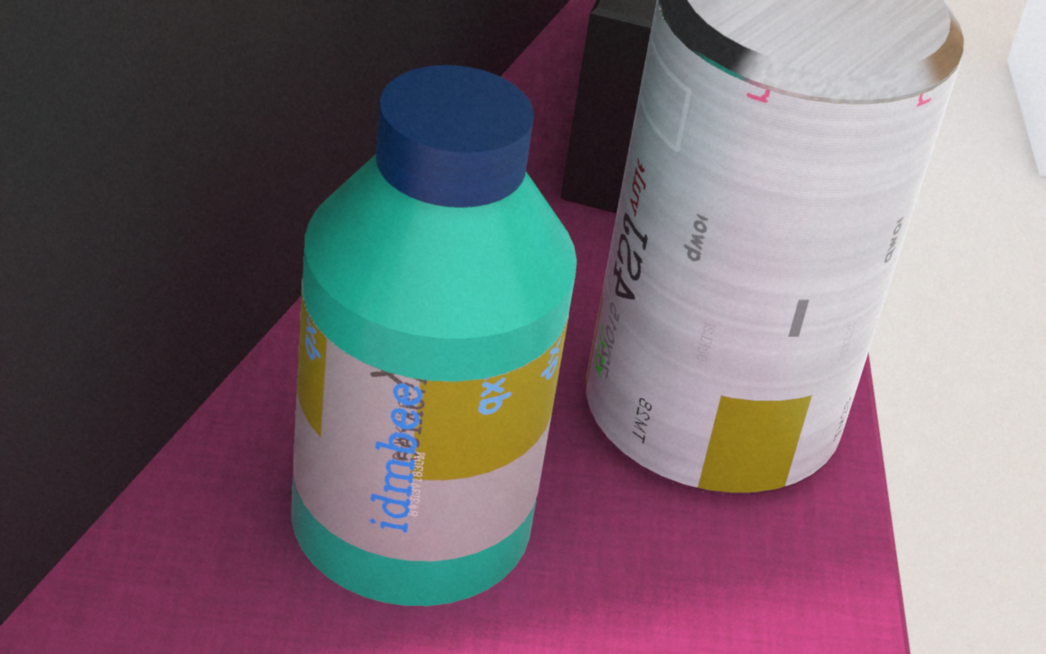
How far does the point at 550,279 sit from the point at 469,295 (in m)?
0.020

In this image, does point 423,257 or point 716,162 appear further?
point 716,162

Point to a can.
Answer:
[762,229]

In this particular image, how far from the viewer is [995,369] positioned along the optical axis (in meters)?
1.854

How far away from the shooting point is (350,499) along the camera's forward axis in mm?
390

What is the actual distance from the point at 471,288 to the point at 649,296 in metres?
0.071

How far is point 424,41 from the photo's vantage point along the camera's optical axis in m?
0.502

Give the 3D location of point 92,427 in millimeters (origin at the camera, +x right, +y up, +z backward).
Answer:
(-94, -22, -397)

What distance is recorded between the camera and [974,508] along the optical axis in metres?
1.696

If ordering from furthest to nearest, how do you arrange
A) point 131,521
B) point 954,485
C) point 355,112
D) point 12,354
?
point 954,485, point 355,112, point 131,521, point 12,354

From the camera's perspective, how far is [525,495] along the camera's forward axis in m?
0.403

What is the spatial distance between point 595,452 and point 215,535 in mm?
96

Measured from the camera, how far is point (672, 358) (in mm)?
419

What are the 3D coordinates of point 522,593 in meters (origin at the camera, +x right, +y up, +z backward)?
(0.000, -0.060, -0.414)

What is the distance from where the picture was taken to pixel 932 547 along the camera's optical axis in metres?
1.652

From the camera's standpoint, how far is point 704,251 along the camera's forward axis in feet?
1.305

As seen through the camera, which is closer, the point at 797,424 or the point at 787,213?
the point at 787,213

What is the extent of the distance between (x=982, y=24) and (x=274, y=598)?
2.141 metres
